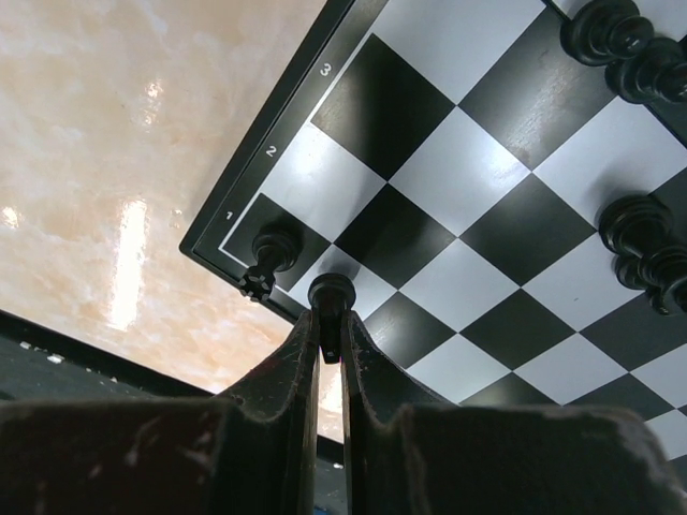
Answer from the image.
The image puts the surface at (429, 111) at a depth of 12.4 centimeters.
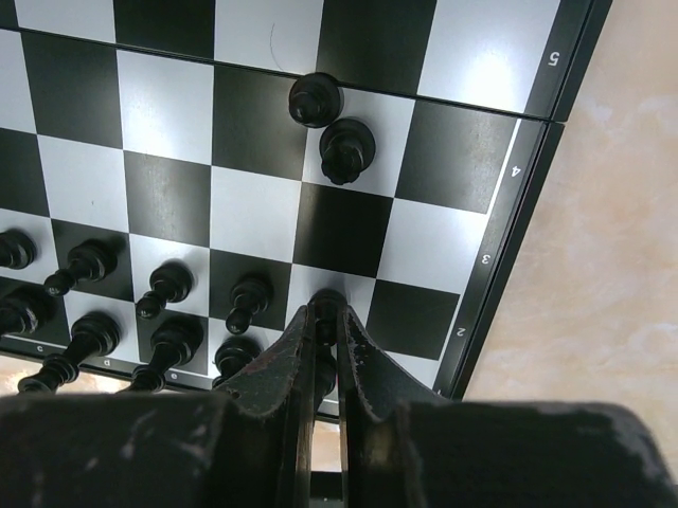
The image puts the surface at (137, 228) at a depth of 15.4 centimeters.
